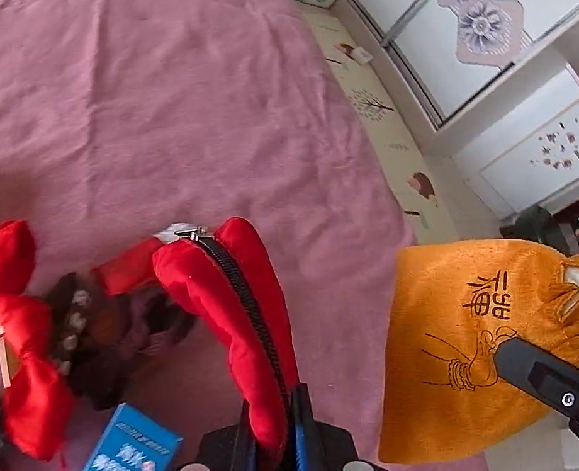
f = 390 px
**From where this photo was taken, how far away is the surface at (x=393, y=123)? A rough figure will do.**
roughly 155 centimeters

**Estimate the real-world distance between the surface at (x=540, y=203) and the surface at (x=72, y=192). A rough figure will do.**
roughly 179 centimeters

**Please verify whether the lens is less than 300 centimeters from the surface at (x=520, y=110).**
yes

